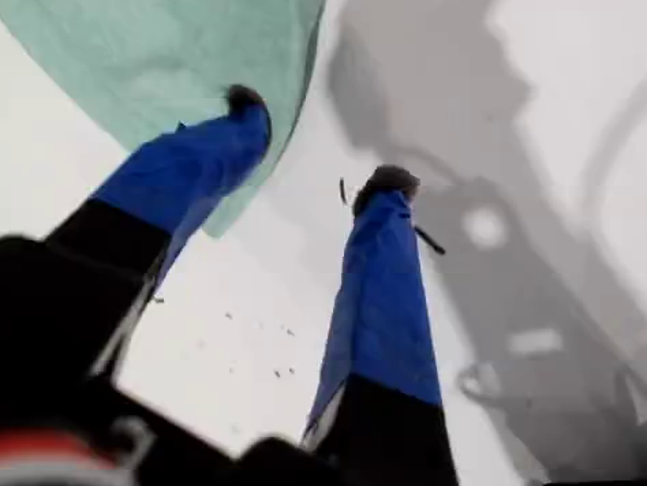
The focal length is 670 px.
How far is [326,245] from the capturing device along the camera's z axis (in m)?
0.265

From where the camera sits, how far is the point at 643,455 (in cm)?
22.4

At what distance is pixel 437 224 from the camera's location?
0.762 feet

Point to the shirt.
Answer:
[156,26]

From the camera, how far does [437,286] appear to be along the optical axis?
245 millimetres

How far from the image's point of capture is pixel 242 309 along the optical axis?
31.0cm
